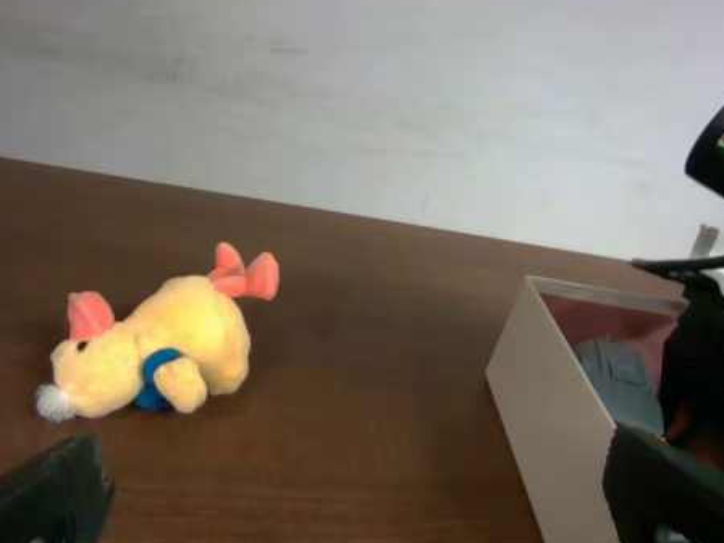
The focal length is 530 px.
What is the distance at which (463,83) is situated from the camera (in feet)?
1.845

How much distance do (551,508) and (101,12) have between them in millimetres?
569

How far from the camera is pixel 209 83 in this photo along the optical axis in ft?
1.790

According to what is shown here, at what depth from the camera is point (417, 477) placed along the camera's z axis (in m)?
0.312

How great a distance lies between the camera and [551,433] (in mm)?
306

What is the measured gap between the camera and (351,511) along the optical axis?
0.929 ft

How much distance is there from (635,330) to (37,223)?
50.6cm

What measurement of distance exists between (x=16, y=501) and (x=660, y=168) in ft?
2.309

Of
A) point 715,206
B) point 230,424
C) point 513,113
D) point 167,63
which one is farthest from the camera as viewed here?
point 715,206

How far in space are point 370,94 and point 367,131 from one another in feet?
0.131

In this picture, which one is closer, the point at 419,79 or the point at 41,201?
the point at 41,201

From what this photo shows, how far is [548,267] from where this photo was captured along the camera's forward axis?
0.613 metres

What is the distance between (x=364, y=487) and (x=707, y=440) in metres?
0.189

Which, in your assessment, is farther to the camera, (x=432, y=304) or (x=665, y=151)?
(x=665, y=151)

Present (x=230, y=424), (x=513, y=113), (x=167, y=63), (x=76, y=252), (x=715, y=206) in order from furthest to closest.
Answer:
(x=715, y=206)
(x=513, y=113)
(x=167, y=63)
(x=76, y=252)
(x=230, y=424)

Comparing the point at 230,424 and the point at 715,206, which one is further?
the point at 715,206

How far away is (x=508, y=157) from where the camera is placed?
0.607m

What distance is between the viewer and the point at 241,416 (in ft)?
1.065

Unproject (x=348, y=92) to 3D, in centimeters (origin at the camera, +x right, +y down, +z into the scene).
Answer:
(-1.4, -19.0, 55.9)

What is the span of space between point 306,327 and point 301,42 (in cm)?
29.9

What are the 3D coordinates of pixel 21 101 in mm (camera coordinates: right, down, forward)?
(-354, -177, 541)

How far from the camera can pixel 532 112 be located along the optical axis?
582mm

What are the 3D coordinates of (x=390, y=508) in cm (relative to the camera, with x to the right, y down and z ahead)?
(1.6, 13.1, 28.9)
